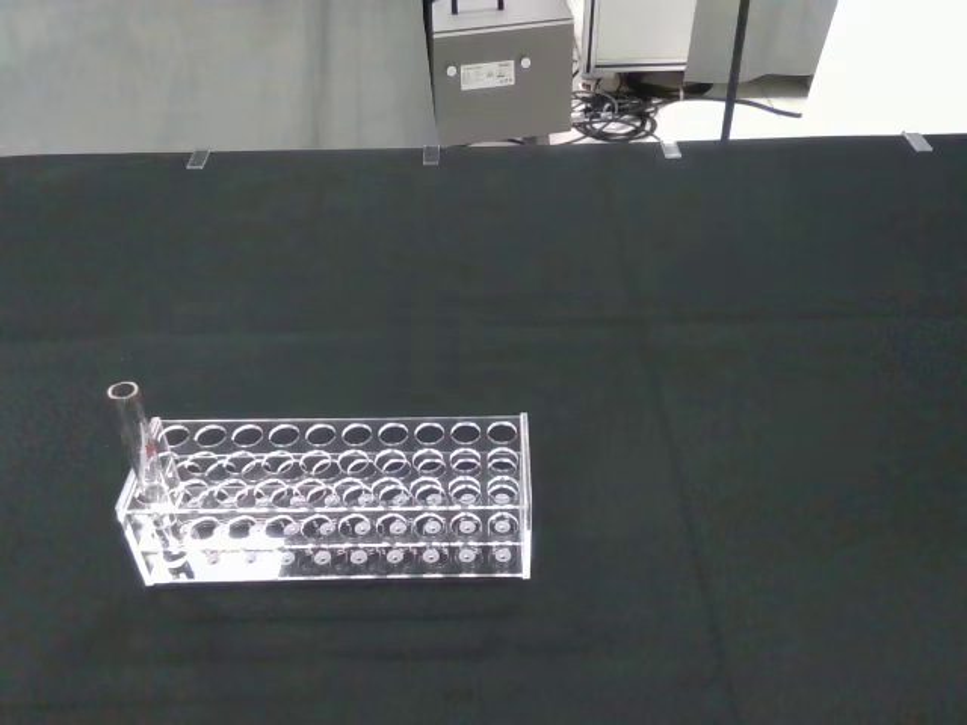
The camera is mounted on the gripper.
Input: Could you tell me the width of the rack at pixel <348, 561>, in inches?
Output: 4.1 in
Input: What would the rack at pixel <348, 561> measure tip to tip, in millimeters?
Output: 251 mm
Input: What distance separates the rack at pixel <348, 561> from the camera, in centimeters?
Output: 61.0 cm
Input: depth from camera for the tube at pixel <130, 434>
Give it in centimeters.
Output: 54.0 cm
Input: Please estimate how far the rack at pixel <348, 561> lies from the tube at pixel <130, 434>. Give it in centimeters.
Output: 16.2 cm
